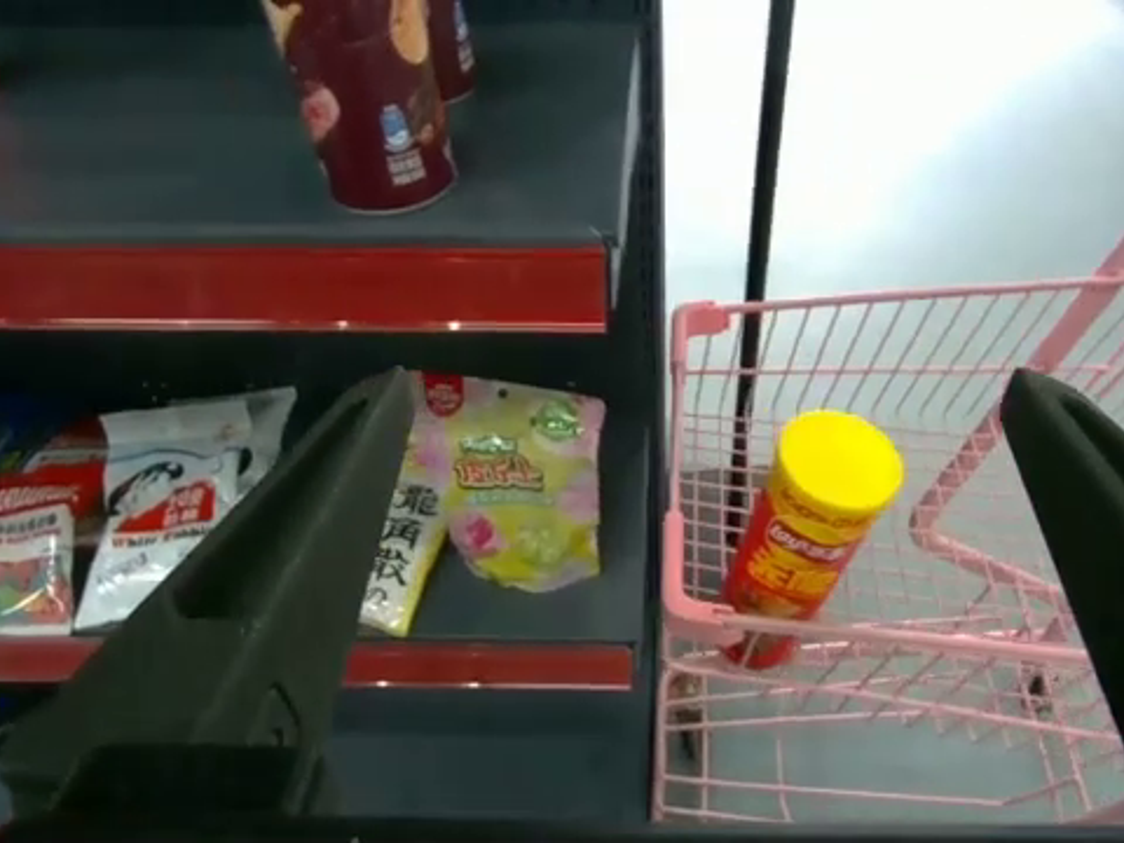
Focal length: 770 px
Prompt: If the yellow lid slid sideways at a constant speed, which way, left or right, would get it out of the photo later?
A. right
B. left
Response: B. left

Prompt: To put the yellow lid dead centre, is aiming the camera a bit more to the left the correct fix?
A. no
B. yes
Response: A. no

